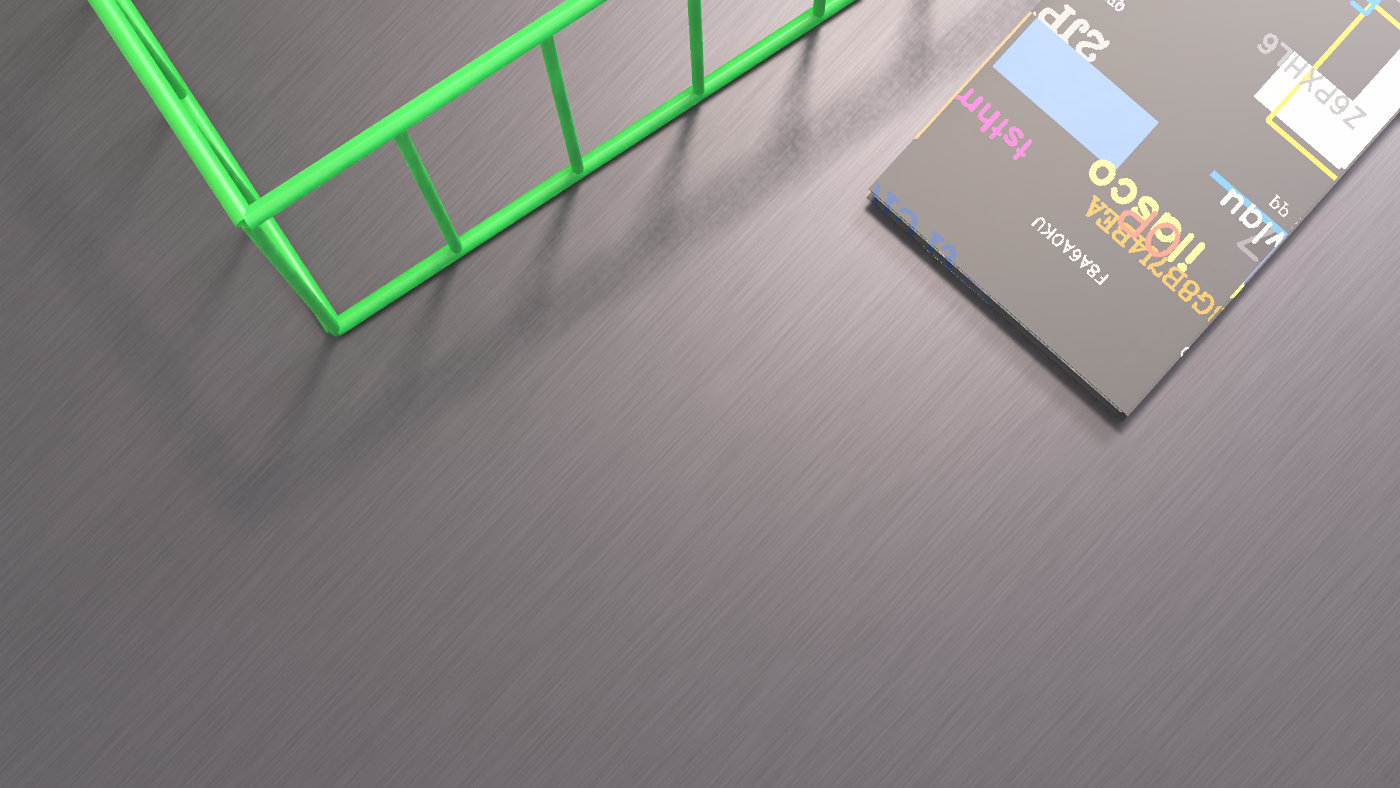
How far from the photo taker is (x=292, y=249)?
1.019 m

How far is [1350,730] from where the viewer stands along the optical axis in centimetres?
99.7

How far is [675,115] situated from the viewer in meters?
1.025

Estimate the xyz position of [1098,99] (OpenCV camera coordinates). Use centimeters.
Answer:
(14.0, -10.3, 101.4)

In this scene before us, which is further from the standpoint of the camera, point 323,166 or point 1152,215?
point 1152,215

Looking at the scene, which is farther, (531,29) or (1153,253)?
(1153,253)

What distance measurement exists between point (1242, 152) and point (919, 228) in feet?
0.381

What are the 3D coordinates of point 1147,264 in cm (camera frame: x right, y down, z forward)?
(15.6, -4.5, 100.5)

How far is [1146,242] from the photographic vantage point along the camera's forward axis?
3.302 ft

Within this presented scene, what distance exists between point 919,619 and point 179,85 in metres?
0.319

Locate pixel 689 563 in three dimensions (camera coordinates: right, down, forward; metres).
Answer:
(-0.004, 0.059, 1.008)

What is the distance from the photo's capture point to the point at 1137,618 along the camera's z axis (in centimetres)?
100.3

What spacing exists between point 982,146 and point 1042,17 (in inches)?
2.02

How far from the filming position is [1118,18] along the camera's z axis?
3.340 feet

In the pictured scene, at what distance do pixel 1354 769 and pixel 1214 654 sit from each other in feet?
0.202

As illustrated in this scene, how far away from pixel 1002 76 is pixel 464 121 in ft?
0.628

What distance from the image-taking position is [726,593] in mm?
1006

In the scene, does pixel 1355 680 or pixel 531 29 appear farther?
pixel 1355 680

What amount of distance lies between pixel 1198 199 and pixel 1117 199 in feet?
0.093

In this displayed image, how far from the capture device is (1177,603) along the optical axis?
1004 millimetres

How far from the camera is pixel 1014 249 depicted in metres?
1.007
